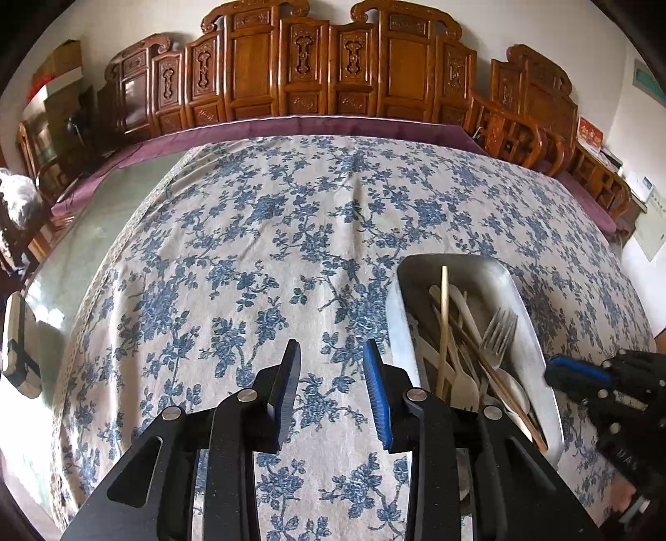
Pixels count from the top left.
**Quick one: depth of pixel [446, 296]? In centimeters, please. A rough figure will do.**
It's about 20 centimeters away.

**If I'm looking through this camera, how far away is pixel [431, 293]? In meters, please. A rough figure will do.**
I'd say 0.24 meters.

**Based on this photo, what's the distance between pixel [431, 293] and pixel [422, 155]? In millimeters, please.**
Close to 361 millimeters.

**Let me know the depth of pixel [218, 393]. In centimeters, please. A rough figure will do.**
Its depth is about 18 centimeters.

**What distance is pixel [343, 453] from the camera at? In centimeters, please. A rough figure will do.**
The depth is 16 centimeters.

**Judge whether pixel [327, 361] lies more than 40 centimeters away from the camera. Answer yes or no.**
No.

